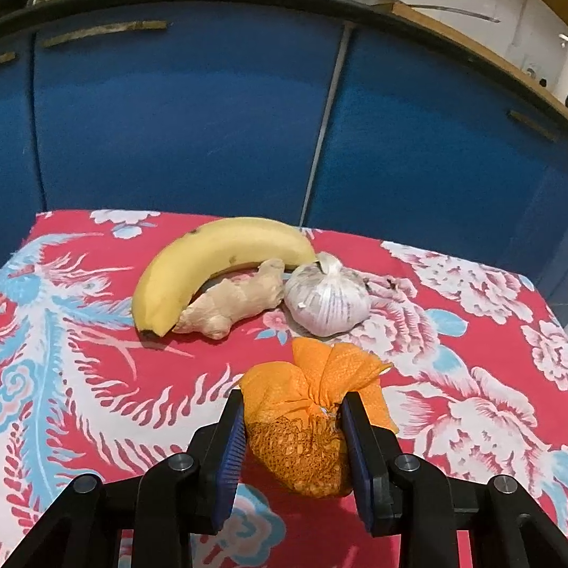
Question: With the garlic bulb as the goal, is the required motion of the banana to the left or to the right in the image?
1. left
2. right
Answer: 2

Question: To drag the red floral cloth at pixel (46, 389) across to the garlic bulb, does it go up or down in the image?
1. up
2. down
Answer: 1

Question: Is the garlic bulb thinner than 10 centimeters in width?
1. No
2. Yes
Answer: 2

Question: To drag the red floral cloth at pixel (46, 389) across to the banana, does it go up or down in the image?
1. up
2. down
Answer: 1

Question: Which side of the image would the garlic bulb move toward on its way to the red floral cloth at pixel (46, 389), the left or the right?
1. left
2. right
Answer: 1

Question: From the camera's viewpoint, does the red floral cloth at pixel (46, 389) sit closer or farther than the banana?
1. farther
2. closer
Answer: 2

